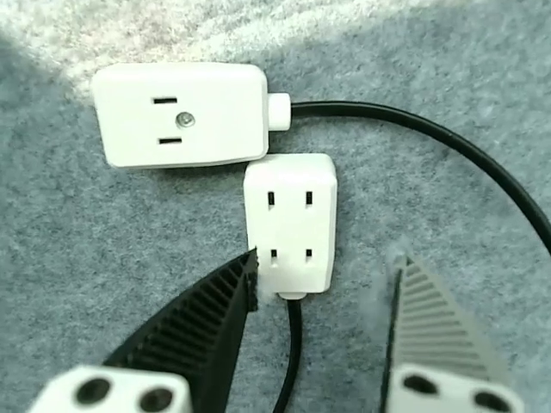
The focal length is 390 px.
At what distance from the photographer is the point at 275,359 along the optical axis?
179mm

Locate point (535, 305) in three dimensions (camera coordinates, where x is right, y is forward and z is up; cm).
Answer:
(11.0, 16.4, -4.2)

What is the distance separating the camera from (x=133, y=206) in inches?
5.85

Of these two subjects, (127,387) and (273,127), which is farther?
(273,127)

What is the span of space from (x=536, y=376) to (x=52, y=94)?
0.236 metres

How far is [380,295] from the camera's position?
0.537 feet

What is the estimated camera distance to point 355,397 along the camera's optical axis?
0.189 metres

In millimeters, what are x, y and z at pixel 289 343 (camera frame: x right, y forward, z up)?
(6, 175, -62)

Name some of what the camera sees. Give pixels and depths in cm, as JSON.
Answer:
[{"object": "single block", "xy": [179, 114], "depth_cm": 11.4}]

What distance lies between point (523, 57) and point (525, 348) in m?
0.126

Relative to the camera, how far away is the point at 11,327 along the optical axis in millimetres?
174

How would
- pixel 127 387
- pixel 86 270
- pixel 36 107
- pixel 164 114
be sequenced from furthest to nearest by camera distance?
pixel 86 270
pixel 36 107
pixel 164 114
pixel 127 387

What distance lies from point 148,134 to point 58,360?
13.1 cm

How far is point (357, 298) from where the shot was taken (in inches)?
6.46

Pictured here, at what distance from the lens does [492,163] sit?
131 millimetres

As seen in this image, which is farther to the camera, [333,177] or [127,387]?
[333,177]

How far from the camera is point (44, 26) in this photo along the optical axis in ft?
0.405
